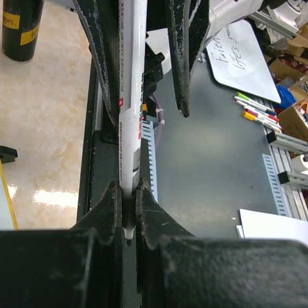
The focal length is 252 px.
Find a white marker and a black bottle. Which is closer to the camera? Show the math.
White marker: pixel (132, 96), depth ≈ 10.5 cm
Black bottle: pixel (22, 29), depth ≈ 39.9 cm
Depths: 10.5 < 39.9
Answer: white marker
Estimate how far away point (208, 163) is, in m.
0.572
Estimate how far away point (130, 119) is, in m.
0.109
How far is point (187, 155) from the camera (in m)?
0.553
